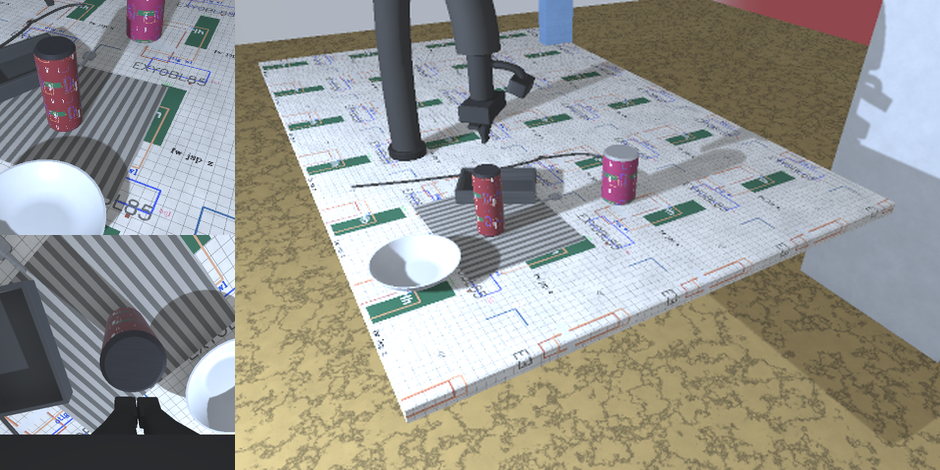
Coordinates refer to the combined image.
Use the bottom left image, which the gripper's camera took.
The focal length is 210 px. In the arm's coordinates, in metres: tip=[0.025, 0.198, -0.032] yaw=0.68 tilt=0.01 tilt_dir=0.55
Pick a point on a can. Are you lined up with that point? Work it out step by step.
Can: at (131, 352)
Where the gripper would land: (129, 362)
Offset right in the image ~ 0.001 m
Offset up in the image ~ 0.008 m
Image right, in the arm's axes = (cos(yaw), sin(yaw)) = (cos(0.68), sin(0.68)) = (0.778, 0.629)
Image up, in the arm's axes = (-sin(yaw), cos(yaw)) = (-0.629, 0.778)
Move = offset right * image right + offset up * image up = 0.001 * (0.778, 0.629) + 0.008 * (-0.629, 0.778) = (-0.004, 0.007) m
Target = tip + move = (0.025, 0.198) + (-0.004, 0.007) = (0.021, 0.205) m
Length of the move = sqrt((-0.004)**2 + 0.007**2) = 0.008 m
Lined up (within 0.02 m)? 0.008 < 0.02, so yes
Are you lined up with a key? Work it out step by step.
Key: at (3, 251)
Where the gripper would land: (129, 362)
Offset right in the image ~ -0.144 m
Offset up in the image ~ 0.086 m
Image right, in the arm's axes = (cos(yaw), sin(yaw)) = (cos(0.68), sin(0.68)) = (0.778, 0.629)
Image up, in the arm's axes = (-sin(yaw), cos(yaw)) = (-0.629, 0.778)
Move = offset right * image right + offset up * image up = -0.144 * (0.778, 0.629) + 0.086 * (-0.629, 0.778) = (-0.166, -0.024) m
Target = tip + move = (0.025, 0.198) + (-0.166, -0.024) = (-0.141, 0.174) m
Length of the move = sqrt((-0.166)**2 + (-0.024)**2) = 0.168 m
Lined up (within 0.02 m)? 0.168 >= 0.02, so no
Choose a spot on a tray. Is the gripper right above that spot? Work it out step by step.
Tray: at (14, 351)
Where the gripper would land: (129, 362)
Offset right in the image ~ -0.150 m
Offset up in the image ~ -0.039 m (measured parallel to the ground, though from here the point appears above the landing spot)
Image right, in the arm's axes = (cos(yaw), sin(yaw)) = (cos(0.68), sin(0.68)) = (0.778, 0.629)
Image up, in the arm's axes = (-sin(yaw), cos(yaw)) = (-0.629, 0.778)
Move = offset right * image right + offset up * image up = -0.150 * (0.778, 0.629) + (-0.039) * (-0.629, 0.778) = (-0.092, -0.125) m
Target = tip + move = (0.025, 0.198) + (-0.092, -0.125) = (-0.067, 0.073) m
Length of the move = sqrt((-0.092)**2 + (-0.125)**2) = 0.155 m
Lined up (within 0.02 m)? 0.155 >= 0.02, so no
